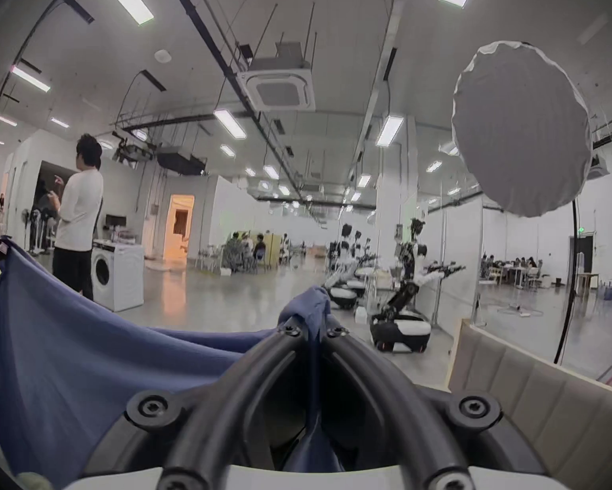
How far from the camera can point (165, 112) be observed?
598.8 centimetres

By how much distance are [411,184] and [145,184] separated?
865.8 centimetres

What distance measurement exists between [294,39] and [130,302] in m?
5.663

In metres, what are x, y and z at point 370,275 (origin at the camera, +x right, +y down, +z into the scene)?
(1.115, 0.543, 3.784)

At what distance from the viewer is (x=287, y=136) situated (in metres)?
7.710

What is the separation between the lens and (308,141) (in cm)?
776.1

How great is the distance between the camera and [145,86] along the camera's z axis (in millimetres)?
4593

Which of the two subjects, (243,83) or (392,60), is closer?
(243,83)

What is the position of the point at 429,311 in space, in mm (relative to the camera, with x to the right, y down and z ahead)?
(2017, 1137, 3280)

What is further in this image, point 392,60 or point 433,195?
point 433,195

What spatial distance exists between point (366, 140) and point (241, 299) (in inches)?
239.06

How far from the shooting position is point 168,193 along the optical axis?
6.983 metres

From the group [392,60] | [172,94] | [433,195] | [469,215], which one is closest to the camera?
[469,215]

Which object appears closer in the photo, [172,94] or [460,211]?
[460,211]

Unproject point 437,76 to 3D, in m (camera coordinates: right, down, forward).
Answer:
(3.153, -3.984, 3.761)

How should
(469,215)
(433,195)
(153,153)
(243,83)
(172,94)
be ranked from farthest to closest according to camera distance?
(433,195) → (153,153) → (172,94) → (243,83) → (469,215)

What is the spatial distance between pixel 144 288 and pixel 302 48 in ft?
19.442

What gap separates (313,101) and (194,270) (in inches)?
220.47

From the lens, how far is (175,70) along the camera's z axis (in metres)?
4.193

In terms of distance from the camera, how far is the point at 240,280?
5933 mm

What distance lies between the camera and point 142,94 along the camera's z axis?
16.378ft

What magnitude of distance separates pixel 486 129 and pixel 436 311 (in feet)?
9.937

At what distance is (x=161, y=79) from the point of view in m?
4.452
